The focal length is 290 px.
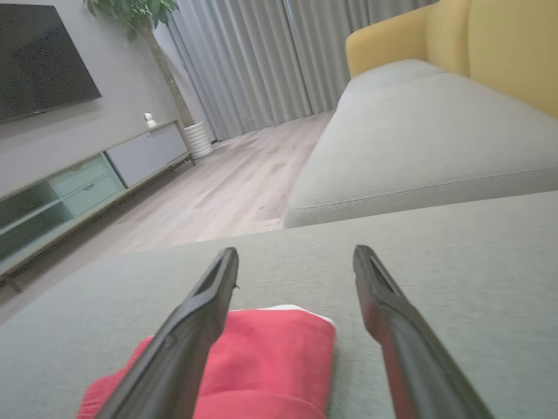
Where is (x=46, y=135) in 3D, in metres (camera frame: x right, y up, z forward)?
(-1.685, 0.536, 2.152)

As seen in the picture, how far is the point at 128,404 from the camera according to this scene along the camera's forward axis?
55 mm

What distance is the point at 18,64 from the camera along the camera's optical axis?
2017mm

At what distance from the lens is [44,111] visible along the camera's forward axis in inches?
83.42

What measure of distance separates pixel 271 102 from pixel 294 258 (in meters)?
3.607

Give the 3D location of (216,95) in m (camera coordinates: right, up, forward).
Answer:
(-0.791, 1.442, 3.813)

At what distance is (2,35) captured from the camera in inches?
76.82

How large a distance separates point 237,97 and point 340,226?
3.708 m

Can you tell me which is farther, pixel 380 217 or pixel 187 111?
pixel 187 111

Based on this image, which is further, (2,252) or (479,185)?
(2,252)

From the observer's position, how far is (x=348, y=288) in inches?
9.77

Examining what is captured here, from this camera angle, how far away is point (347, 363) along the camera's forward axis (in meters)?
0.184

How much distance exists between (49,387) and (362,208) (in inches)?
19.08

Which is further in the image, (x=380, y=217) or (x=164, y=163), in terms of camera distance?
(x=164, y=163)

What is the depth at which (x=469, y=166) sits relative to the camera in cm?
45.6

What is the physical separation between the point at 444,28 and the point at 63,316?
196.3 centimetres

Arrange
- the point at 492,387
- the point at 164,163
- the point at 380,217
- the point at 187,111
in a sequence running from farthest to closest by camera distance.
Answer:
the point at 187,111 → the point at 164,163 → the point at 380,217 → the point at 492,387

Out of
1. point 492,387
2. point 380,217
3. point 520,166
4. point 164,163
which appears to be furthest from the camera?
point 164,163

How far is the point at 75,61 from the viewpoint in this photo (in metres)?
2.394

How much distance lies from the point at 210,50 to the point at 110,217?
235.9cm

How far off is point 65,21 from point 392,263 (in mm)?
3263

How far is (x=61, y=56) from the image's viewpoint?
2.289m

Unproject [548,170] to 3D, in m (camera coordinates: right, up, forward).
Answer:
(0.405, 0.059, 0.407)
